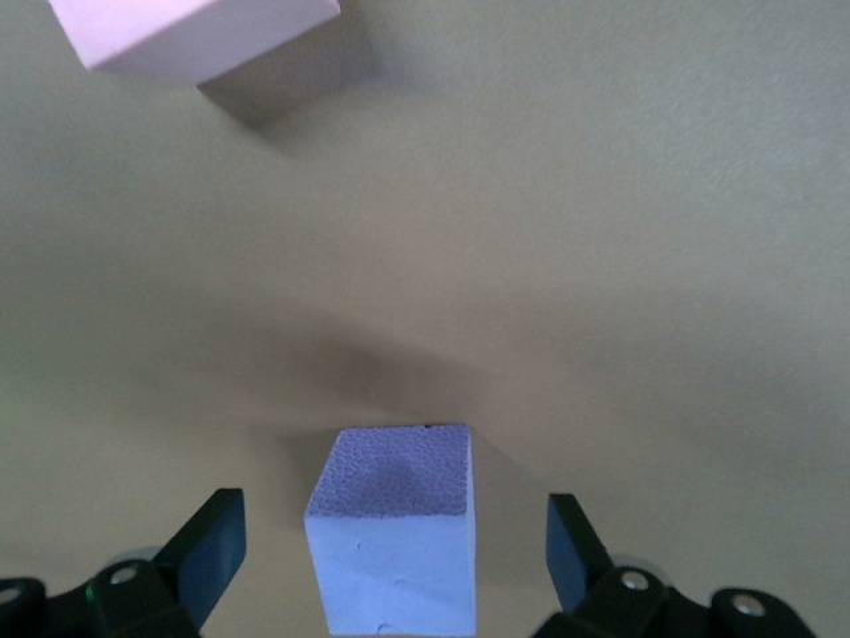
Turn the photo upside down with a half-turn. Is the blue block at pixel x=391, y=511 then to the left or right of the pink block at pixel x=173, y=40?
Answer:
left
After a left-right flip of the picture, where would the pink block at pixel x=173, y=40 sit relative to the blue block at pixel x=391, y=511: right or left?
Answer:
right
